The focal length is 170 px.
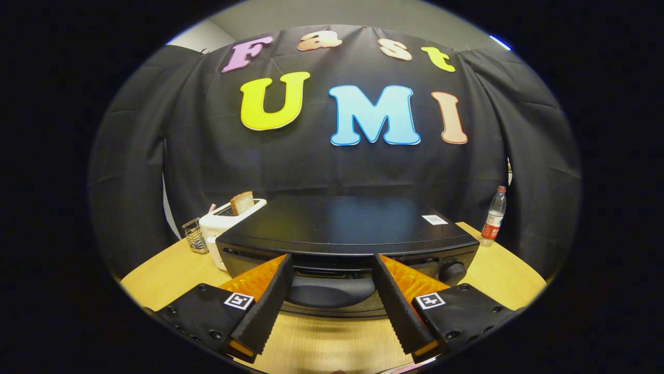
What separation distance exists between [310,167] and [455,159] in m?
0.597

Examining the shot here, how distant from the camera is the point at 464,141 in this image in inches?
22.35

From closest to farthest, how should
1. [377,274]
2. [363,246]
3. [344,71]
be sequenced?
[377,274] → [363,246] → [344,71]

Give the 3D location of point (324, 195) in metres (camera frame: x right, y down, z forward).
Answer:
(-0.044, 0.007, 0.604)

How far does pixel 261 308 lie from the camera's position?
0.062 metres

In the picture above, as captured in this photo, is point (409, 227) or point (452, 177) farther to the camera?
point (452, 177)

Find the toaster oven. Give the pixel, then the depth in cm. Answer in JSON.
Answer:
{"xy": [345, 234], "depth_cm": 19.2}

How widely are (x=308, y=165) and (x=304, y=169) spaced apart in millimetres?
19

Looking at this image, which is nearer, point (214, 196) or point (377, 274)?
point (377, 274)

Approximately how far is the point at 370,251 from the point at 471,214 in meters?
0.766

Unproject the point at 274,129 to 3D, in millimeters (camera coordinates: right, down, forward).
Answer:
(-229, -272, 558)

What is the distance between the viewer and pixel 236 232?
0.184m

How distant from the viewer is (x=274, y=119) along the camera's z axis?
549 mm

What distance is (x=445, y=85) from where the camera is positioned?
1.733 ft

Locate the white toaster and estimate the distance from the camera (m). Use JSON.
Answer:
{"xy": [224, 224], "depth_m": 0.266}

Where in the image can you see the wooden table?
(498, 275)

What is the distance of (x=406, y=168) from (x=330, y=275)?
0.551 metres

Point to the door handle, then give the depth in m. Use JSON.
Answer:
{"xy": [326, 291], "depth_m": 0.121}

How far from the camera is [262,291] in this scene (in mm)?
80

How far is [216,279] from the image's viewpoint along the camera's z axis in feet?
0.867

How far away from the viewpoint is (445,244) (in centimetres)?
15.1
